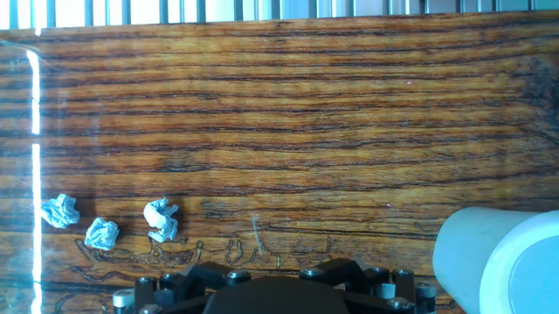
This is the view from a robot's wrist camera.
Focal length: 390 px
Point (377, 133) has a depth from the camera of 42.8 centimetres.
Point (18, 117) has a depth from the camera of 42.2 centimetres.
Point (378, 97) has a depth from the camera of 42.8 centimetres.
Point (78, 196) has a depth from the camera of 42.3 centimetres.
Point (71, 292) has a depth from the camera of 42.2 centimetres.
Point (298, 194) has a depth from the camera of 42.7 centimetres.
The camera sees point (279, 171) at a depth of 42.6 centimetres.
